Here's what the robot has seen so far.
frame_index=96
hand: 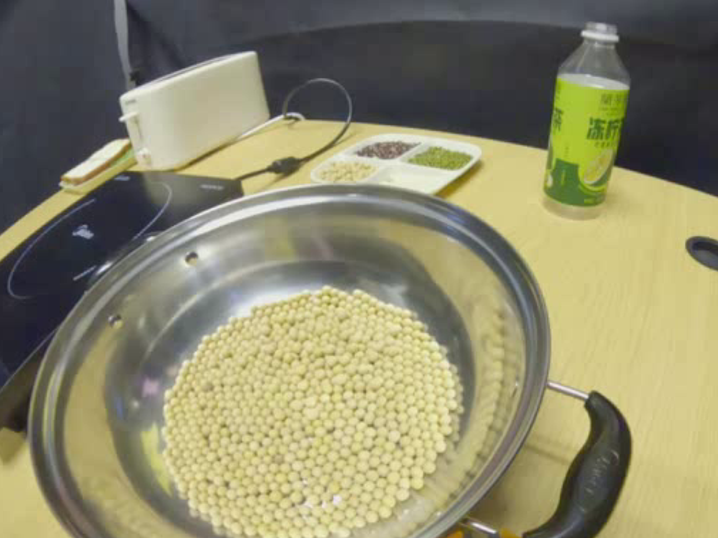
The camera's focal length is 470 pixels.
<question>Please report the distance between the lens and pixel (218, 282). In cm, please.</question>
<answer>29.3</answer>
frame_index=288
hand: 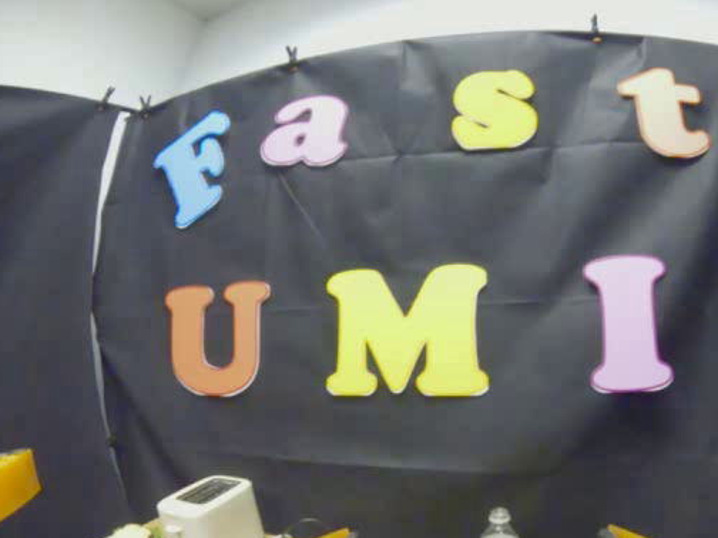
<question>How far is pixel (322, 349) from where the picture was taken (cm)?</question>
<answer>101.2</answer>
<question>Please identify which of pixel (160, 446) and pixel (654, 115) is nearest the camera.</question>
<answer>pixel (654, 115)</answer>
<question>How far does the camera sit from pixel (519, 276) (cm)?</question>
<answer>88.7</answer>
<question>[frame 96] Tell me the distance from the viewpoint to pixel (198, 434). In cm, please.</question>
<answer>22.5</answer>
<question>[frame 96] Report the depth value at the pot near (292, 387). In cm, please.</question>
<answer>23.7</answer>
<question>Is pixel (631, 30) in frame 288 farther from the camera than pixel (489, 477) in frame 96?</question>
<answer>Yes</answer>
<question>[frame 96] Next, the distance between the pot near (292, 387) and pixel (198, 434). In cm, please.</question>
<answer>6.1</answer>
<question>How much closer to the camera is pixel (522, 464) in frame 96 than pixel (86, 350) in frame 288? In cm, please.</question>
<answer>81.6</answer>
